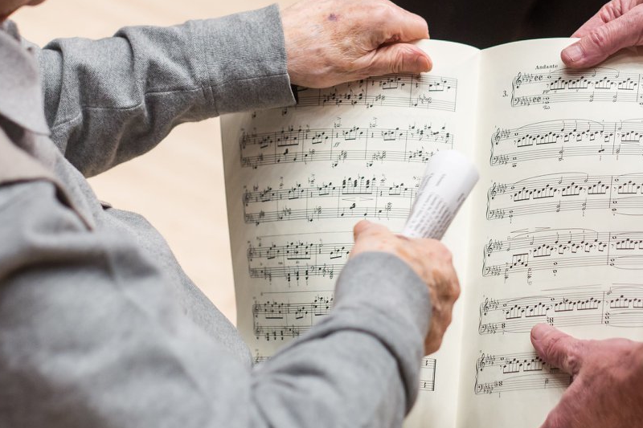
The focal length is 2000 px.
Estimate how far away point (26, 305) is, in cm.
132.0
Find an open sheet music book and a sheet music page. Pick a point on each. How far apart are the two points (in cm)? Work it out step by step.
Open sheet music book: at (515, 222), depth ≈ 171.6 cm
Sheet music page: at (337, 192), depth ≈ 170.1 cm
Offset in the image plane ≈ 15.5 cm
Depth offset = 171.6 − 170.1 = 1.5 cm
Distance = √(offset in the image plane² + depth offset²) = √(15.5² + 1.5²) = 15.6 cm
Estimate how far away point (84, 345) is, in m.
1.33
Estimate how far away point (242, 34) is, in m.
1.75
